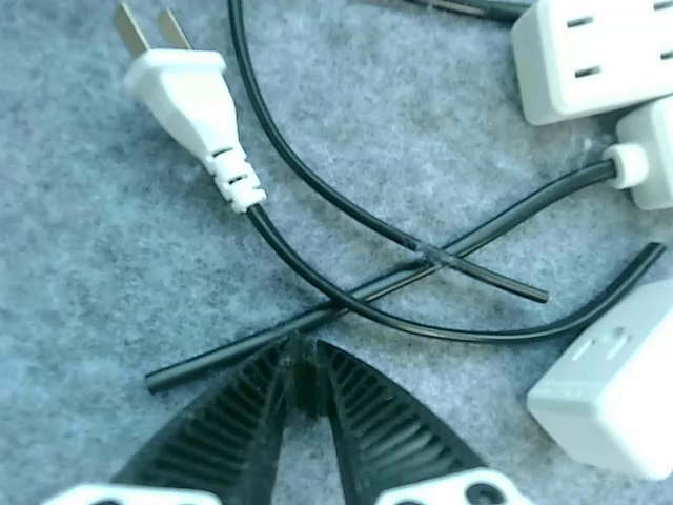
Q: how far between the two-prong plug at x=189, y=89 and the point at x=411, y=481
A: 91 mm.
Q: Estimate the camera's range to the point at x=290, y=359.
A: 106 mm.
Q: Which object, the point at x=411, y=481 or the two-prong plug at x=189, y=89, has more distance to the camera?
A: The two-prong plug at x=189, y=89.
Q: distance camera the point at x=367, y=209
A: 125 mm.
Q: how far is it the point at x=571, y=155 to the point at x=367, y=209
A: 59 mm.
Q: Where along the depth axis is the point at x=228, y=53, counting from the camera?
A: 125 mm.
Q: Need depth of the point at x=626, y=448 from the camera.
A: 93 mm.
